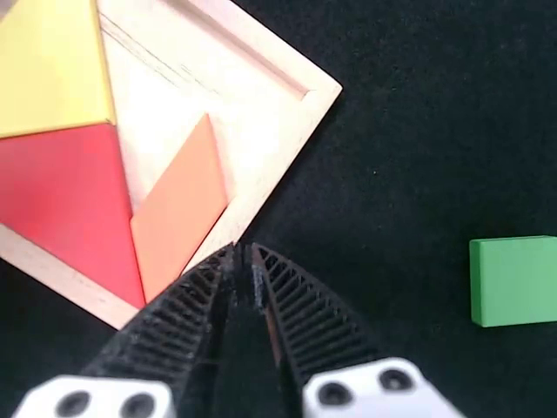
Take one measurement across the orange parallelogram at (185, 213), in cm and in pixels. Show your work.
Physical span ~ 2.7 cm
Edge pixels: (151, 190), (209, 230)
Span in pixels = sqrt((209 - 151)**2 + (230 - 190)**2) = 70 px
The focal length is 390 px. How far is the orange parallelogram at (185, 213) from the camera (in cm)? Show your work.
Depth = focal length * physical span / span in pixels = 390 * 2.7 / 70 = 15.0 cm
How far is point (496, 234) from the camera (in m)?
0.17
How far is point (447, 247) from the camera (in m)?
0.17
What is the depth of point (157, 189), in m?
0.15
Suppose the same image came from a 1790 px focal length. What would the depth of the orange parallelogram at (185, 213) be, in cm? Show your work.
Depth = focal length * physical span / span in pixels = 1790 * 2.7 / 70 = 69.0 cm
